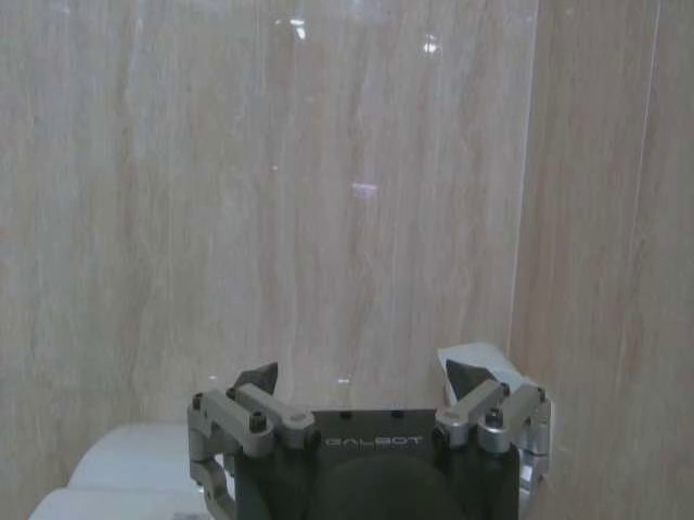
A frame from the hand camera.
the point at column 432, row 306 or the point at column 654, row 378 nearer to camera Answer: point at column 654, row 378
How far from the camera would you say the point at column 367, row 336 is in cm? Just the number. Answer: 62.9
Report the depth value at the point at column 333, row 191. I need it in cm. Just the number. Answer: 61.1
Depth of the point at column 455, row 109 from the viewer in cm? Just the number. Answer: 61.6
